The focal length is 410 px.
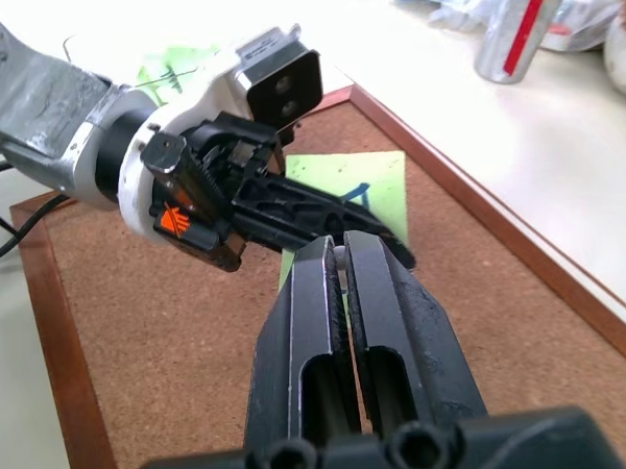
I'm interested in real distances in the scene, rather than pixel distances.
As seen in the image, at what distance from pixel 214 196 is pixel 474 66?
14.72 inches

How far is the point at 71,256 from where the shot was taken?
261 mm

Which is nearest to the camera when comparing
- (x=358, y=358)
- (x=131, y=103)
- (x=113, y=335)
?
(x=358, y=358)

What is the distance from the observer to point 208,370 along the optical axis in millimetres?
222

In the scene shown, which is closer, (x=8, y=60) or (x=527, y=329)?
(x=8, y=60)

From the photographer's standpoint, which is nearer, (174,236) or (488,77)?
(174,236)

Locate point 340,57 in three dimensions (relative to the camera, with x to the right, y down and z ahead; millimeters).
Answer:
(29, -185, 426)

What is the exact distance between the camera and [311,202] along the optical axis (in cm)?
16.1

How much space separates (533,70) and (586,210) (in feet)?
0.638

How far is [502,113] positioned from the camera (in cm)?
38.3

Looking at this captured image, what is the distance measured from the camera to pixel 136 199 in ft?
0.514

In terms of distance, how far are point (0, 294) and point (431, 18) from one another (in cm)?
46.9

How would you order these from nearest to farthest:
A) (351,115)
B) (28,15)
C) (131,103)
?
(131,103) < (351,115) < (28,15)

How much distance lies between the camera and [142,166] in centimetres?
15.4

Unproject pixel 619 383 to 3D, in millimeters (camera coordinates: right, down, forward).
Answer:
(171, 83, 229)

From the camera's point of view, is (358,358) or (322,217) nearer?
(358,358)

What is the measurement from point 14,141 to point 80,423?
0.141m

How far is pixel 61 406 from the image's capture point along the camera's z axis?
0.687 ft

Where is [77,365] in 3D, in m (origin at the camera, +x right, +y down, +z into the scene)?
(-0.129, 0.072, 0.221)

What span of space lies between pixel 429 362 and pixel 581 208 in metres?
0.318

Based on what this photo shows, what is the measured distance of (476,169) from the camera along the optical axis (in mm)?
335

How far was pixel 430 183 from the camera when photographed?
0.314m

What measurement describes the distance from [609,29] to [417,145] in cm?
20.1
